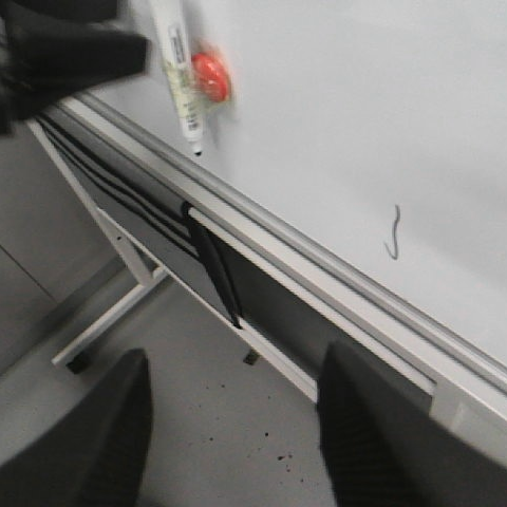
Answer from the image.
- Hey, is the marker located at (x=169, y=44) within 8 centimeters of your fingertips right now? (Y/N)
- N
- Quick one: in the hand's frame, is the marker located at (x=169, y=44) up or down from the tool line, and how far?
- 7.2 centimeters up
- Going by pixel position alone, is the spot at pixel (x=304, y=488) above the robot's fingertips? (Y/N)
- N
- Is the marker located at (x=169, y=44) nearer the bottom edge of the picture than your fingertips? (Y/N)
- N
